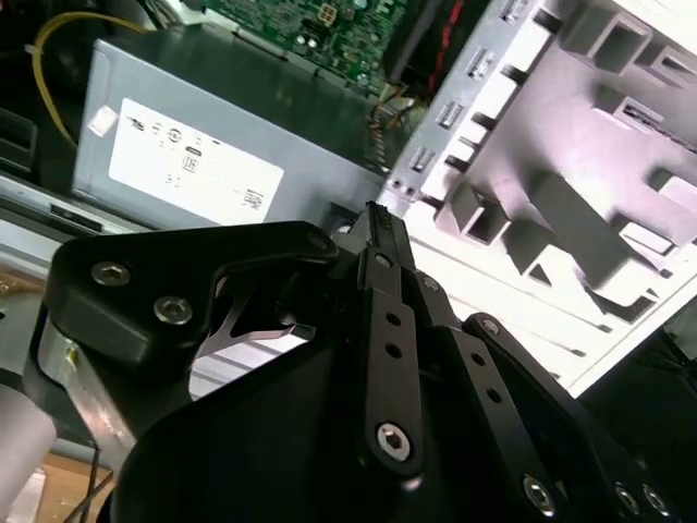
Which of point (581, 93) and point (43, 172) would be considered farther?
point (581, 93)

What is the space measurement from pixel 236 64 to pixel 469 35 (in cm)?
14.1

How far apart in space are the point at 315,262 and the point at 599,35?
0.273 meters

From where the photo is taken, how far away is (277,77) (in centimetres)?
26.8

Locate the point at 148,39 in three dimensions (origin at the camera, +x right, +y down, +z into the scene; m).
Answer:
(-0.098, -0.108, 0.212)

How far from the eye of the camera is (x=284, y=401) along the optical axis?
73 millimetres

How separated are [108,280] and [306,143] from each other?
14.1 centimetres

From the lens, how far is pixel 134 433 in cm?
6.7

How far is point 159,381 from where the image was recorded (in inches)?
2.99

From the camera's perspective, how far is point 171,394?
7.6 cm

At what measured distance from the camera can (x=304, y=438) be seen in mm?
68

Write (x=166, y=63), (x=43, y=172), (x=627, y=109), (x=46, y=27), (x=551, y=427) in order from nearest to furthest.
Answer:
(x=551, y=427)
(x=166, y=63)
(x=43, y=172)
(x=46, y=27)
(x=627, y=109)

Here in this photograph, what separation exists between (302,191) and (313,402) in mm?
151

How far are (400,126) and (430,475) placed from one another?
22.4 cm

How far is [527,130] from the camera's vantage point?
1.120ft

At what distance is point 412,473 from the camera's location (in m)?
0.062

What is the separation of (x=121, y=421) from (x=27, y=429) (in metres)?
0.411

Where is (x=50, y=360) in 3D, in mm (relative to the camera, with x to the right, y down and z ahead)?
(-56, 19, 80)

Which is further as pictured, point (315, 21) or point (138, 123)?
point (315, 21)

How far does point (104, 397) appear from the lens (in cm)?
7.1

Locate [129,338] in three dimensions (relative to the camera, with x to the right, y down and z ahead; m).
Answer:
(-0.036, 0.013, 0.071)

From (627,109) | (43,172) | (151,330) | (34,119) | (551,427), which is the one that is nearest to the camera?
(151,330)
